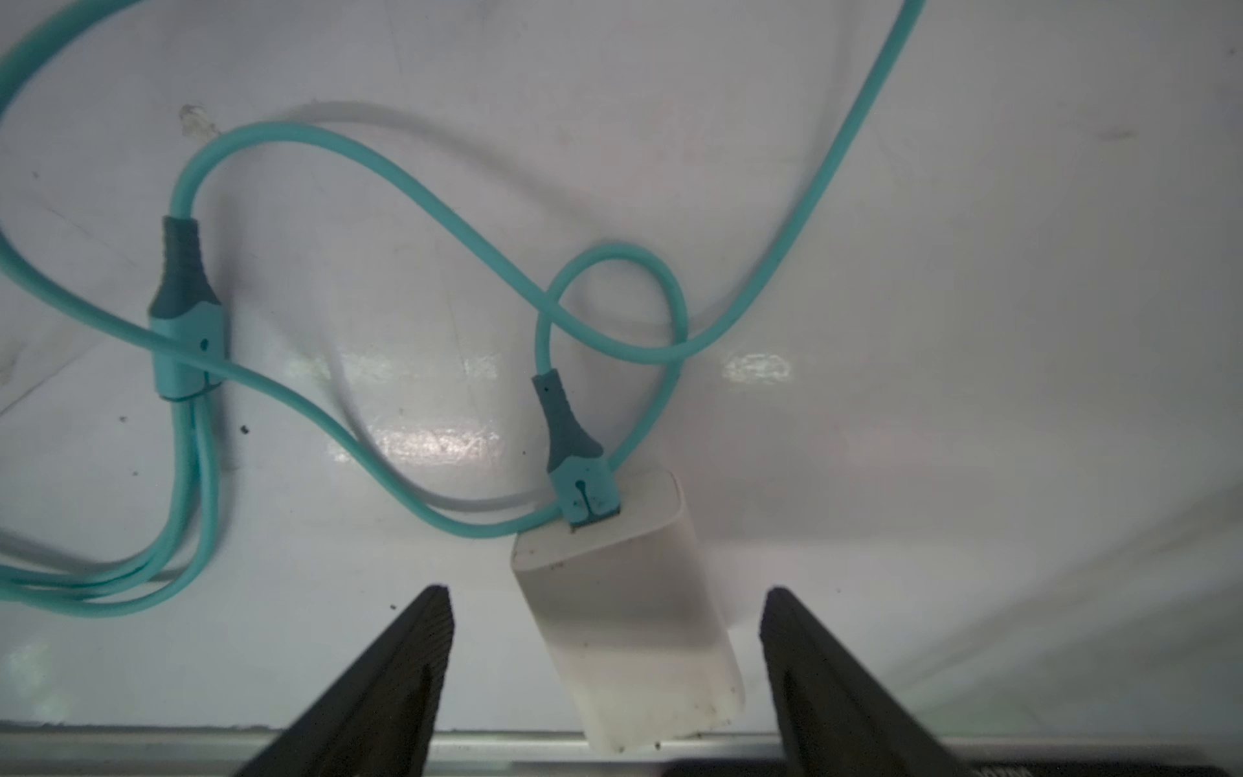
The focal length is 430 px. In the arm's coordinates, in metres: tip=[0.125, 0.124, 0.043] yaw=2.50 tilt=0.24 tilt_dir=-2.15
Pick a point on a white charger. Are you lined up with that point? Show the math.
White charger: pixel (625, 626)
Going straight down, the gripper lands at: (610, 592)
Offset right in the picture ≈ 0.004 m
Offset up in the picture ≈ -0.008 m
Picture right, in the arm's axes = (cos(yaw), sin(yaw)) = (cos(2.50), sin(2.50)) = (-0.801, 0.598)
Picture up, in the arm's axes = (-sin(yaw), cos(yaw)) = (-0.598, -0.801)
Move = offset right * picture right + offset up * picture up = 0.004 * (-0.801, 0.598) + (-0.008) * (-0.598, -0.801) = (0.002, 0.009) m
New position = tip + move = (0.125, 0.124) + (0.002, 0.009) = (0.127, 0.133) m
Length of the move = sqrt(0.002^2 + 0.009^2) = 0.009 m
Lined up (within 0.02 m)? 0.009 < 0.02, so yes
